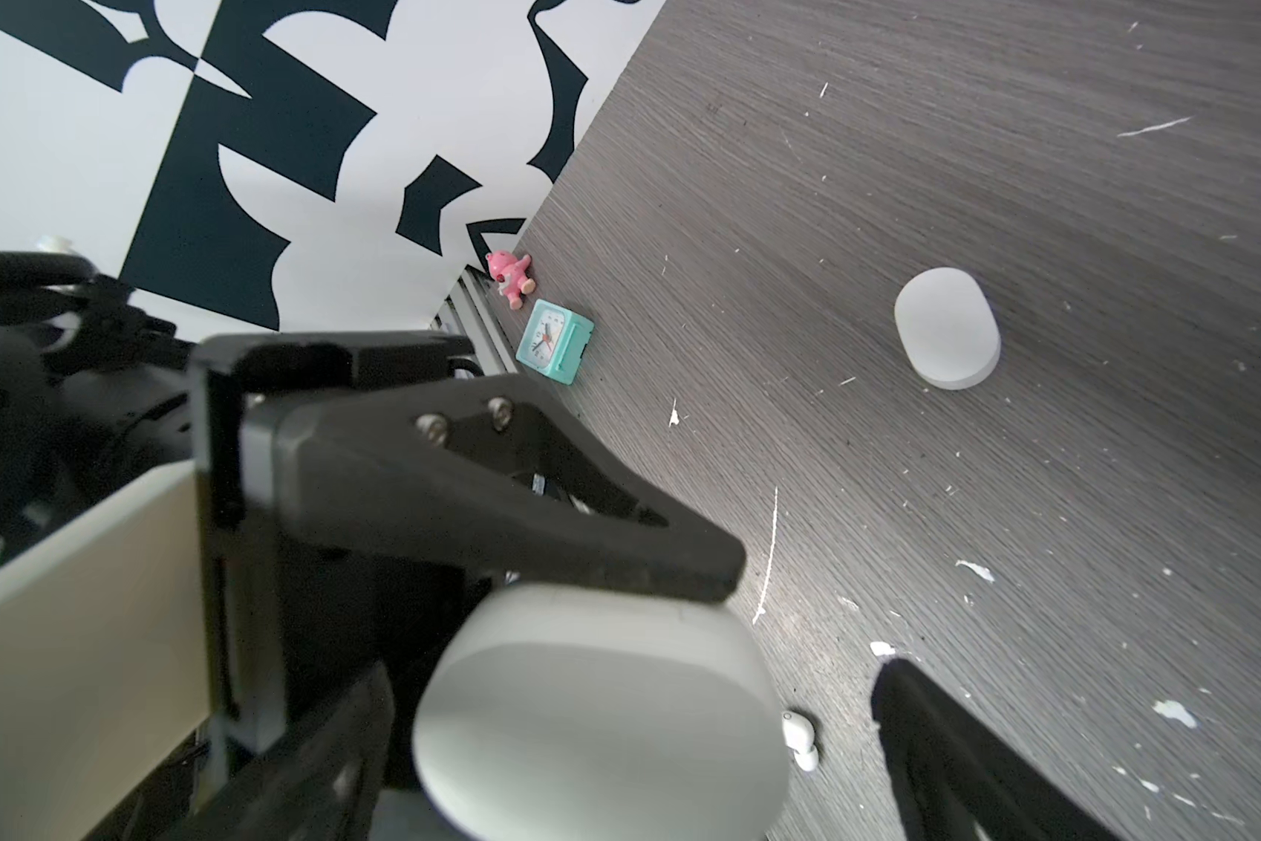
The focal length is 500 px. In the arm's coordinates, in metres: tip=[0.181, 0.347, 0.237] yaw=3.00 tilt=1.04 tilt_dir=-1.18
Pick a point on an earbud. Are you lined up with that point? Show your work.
Earbud: at (800, 734)
Where the gripper would land if it went straight down: (631, 686)
Error right in the picture ≈ -0.063 m, after correcting for the viewing angle (in raw pixels, the point is right of the landing spot)
Error up in the picture ≈ -0.047 m
Picture right, in the arm's axes = (cos(yaw), sin(yaw)) = (cos(3.00), sin(3.00)) = (-0.990, 0.141)
Picture up, in the arm's axes = (-sin(yaw), cos(yaw)) = (-0.141, -0.990)
Move = error right × picture right + error up × picture up = -0.063 × (-0.990, 0.141) + (-0.047) × (-0.141, -0.990) = (0.069, 0.038) m
Target = tip + move = (0.181, 0.347) + (0.069, 0.038) = (0.250, 0.385) m
Distance to move = √(0.069² + 0.038²) = 0.079 m
Lined up (within 0.02 m)? 0.079 ≥ 0.02, so no
